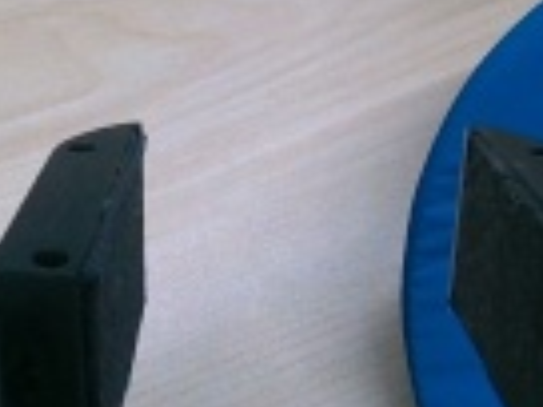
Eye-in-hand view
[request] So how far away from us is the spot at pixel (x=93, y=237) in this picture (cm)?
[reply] 8.5
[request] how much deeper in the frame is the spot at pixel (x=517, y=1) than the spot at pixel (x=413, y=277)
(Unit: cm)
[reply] 6.1
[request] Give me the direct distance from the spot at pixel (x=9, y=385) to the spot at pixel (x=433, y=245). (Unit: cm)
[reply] 9.2
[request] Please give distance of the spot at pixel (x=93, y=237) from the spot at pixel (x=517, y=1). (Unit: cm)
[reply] 16.5
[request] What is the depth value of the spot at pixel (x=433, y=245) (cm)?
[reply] 15.6
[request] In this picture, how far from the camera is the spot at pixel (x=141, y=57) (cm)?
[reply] 20.4
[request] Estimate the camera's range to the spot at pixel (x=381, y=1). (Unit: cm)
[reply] 21.7
